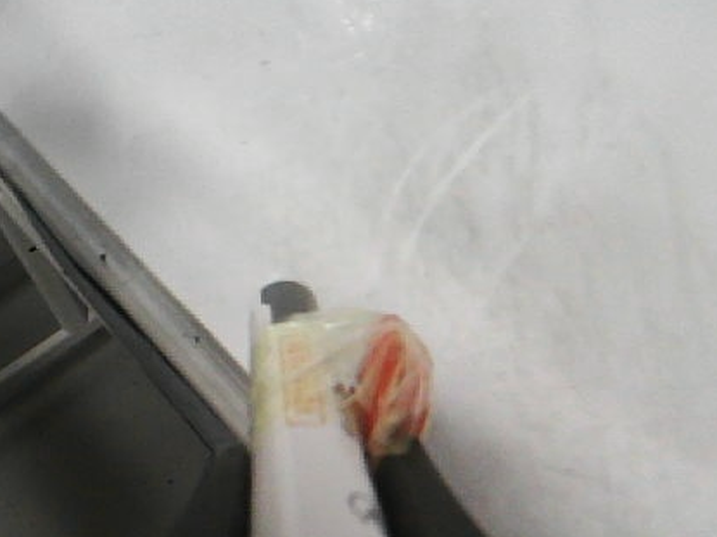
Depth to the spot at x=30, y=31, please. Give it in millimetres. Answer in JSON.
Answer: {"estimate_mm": 376}
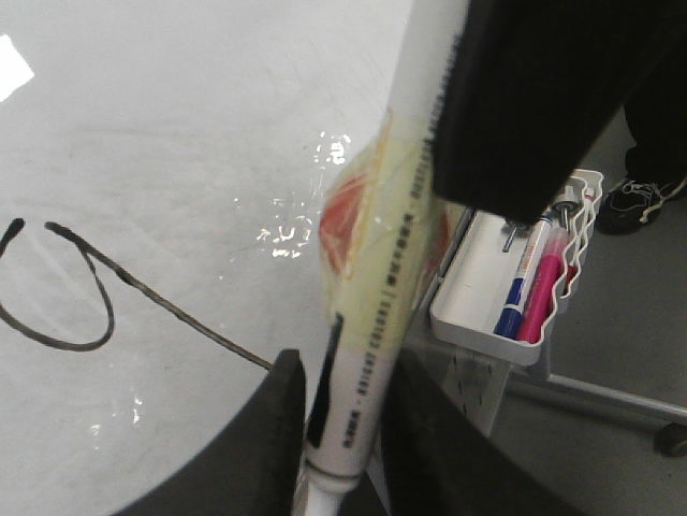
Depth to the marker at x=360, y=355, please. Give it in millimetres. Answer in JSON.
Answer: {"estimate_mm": 101}
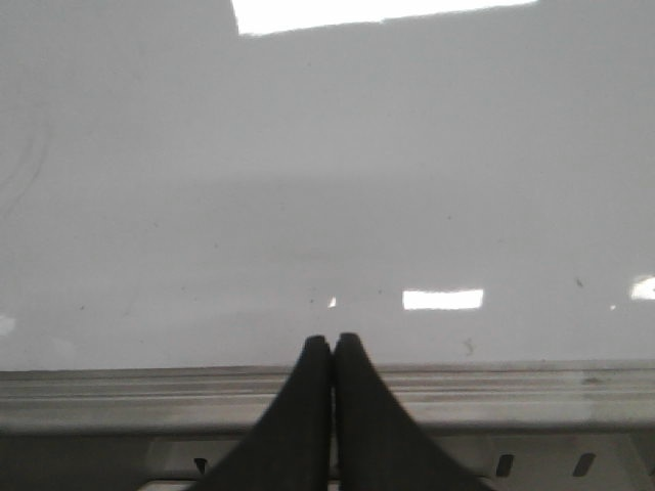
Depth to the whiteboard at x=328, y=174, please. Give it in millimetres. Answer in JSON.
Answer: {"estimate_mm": 172}
